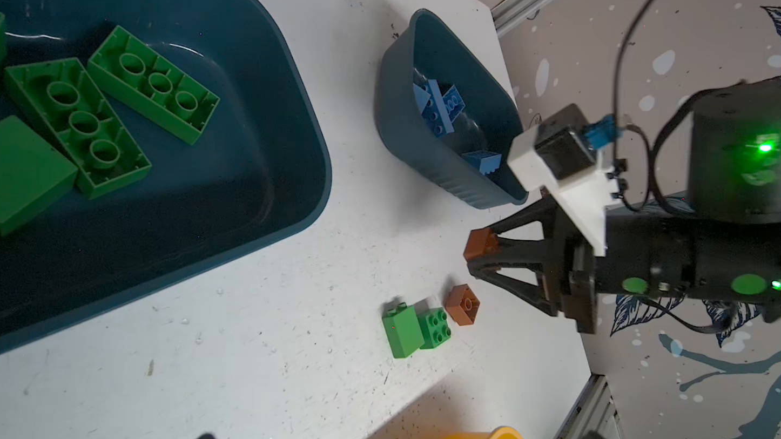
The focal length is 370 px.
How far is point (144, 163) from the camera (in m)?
0.212
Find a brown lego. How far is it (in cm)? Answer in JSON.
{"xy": [462, 302], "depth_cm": 41.6}
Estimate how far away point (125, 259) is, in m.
0.212
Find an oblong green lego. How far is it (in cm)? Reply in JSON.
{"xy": [55, 93], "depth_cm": 19.3}
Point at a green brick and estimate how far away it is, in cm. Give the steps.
Position in the image: (134, 75)
Edge pixels: (135, 110), (169, 63)
Apparent size = √((169 − 135)² + (110 − 63)²) = 58 px
True size ≈ 3.6 cm
Depth = focal length × true size / apparent size = 370 × 3.6 / 58 = 23.0 cm
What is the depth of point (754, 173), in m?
0.193
